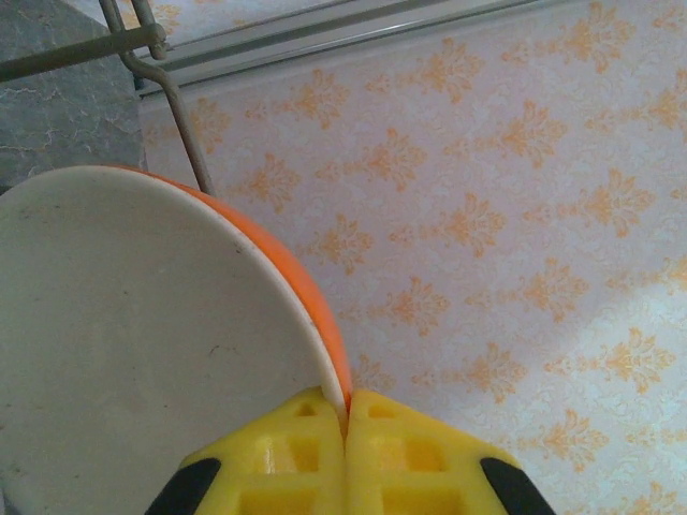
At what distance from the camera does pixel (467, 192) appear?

The camera is 38.9 centimeters from pixel (467, 192).

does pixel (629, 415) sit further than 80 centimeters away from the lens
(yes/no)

no

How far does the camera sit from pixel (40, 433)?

Depth: 12.5 centimeters.

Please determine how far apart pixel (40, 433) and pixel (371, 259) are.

31.2 centimeters or so.

